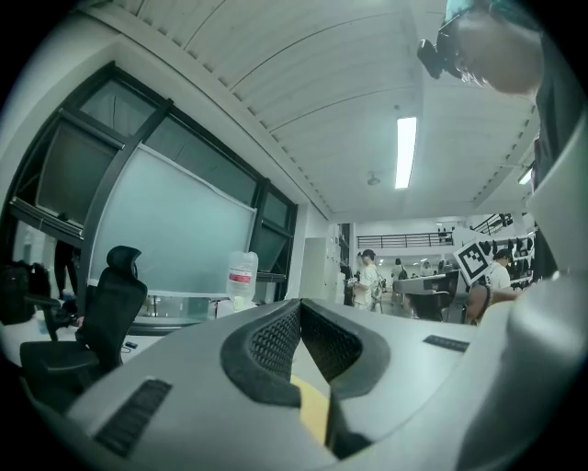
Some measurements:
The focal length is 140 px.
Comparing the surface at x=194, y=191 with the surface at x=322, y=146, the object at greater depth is the surface at x=322, y=146.
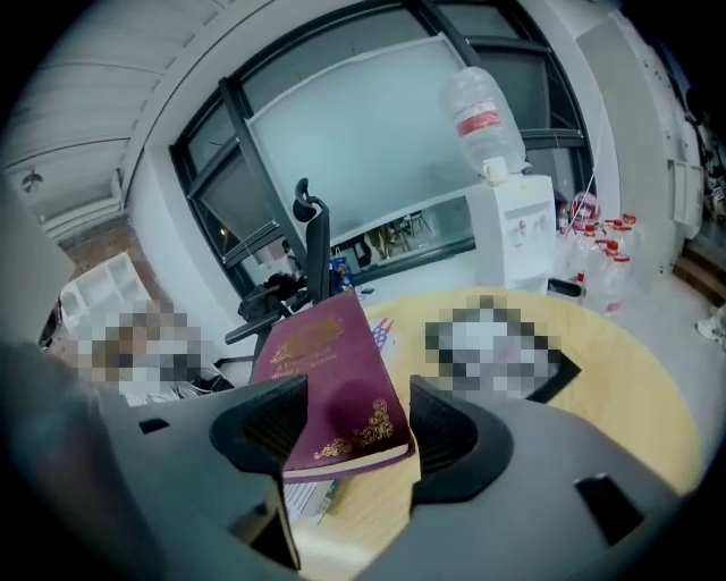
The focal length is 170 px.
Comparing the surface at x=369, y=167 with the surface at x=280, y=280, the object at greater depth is the surface at x=280, y=280.
